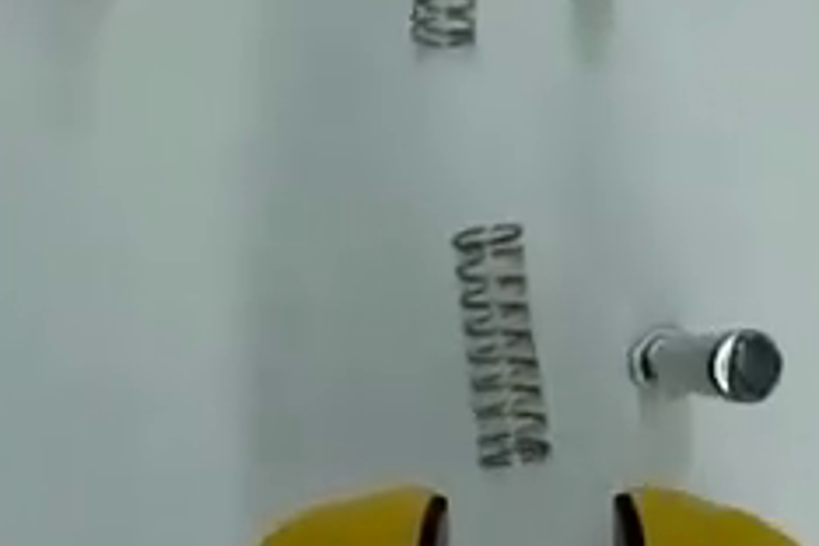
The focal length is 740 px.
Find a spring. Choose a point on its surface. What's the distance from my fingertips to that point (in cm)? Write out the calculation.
Where the fingertips would meet: pixel (526, 516), depth ≈ 12.5 cm
Spring: pixel (488, 250), depth ≈ 16.5 cm
Ahead = object depth - fingertip depth = 16.5 - 12.5 = 4.0 cm
Right of the fingertips ≈ -0.8 cm
Down from the fingertips ≈ -4.5 cm
Straight-line distance = √(ahead² + right² + down²) = √(4.0² + (-0.8)² + (-4.5)²) = 6.1 cm
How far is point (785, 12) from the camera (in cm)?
18.3
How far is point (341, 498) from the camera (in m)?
0.15
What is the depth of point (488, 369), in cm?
15.7
